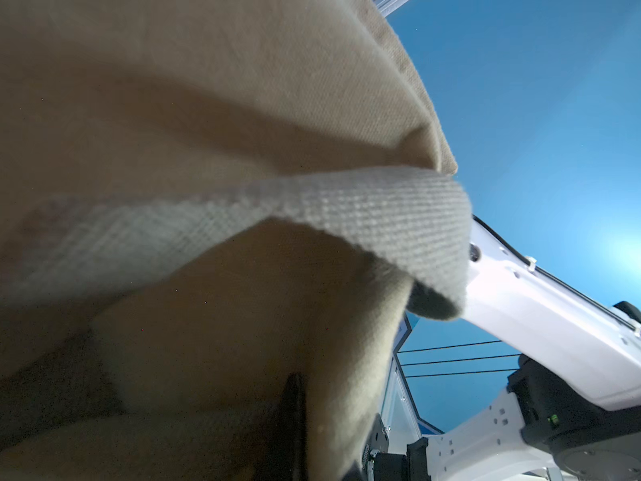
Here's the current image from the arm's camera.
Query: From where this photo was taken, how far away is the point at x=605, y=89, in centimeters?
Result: I'd say 49.1 cm.
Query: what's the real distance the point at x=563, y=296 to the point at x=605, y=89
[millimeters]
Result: Roughly 520 mm.
